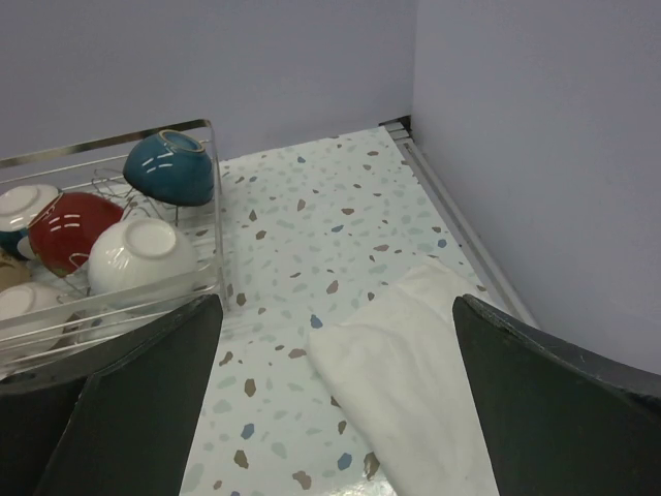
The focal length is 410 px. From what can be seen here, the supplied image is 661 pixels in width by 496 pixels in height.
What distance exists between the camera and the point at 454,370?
1.318ft

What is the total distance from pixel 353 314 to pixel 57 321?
0.333 metres

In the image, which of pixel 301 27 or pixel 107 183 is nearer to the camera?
pixel 301 27

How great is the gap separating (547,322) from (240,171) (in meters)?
0.519

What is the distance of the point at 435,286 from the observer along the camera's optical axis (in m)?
0.466

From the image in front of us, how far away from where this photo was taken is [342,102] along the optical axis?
73.0 centimetres

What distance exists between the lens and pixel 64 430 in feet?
0.221

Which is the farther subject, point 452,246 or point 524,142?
point 452,246

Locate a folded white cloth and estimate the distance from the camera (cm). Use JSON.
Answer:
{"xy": [413, 373], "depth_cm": 40.2}

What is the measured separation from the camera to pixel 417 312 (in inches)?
17.75

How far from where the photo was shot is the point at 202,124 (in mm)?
600

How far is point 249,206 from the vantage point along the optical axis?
62.9cm

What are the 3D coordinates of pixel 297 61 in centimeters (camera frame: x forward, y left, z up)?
(65.5, 6.6, 31.2)

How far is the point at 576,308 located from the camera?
1.348 ft

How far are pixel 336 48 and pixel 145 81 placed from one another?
0.303 meters

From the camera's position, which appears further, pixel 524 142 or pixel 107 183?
pixel 107 183

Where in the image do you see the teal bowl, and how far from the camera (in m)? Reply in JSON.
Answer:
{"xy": [170, 168], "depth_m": 0.520}

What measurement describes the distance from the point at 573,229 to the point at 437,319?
0.532 ft

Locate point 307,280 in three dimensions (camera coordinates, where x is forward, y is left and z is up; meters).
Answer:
(0.521, 0.040, -0.033)
